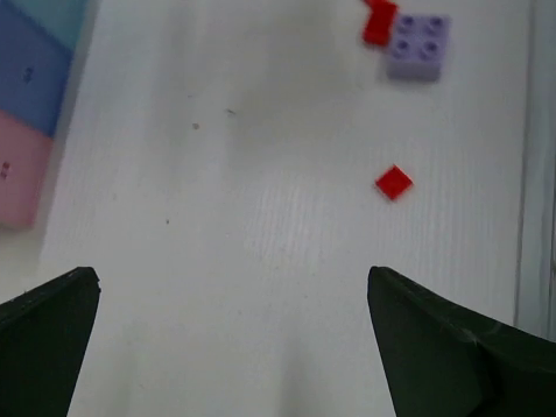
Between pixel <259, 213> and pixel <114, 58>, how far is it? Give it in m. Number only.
0.179

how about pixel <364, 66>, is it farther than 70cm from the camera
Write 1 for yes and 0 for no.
0

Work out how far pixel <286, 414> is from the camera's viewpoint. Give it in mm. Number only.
263

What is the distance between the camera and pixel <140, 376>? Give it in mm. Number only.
290

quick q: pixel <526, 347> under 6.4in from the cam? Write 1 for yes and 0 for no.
1

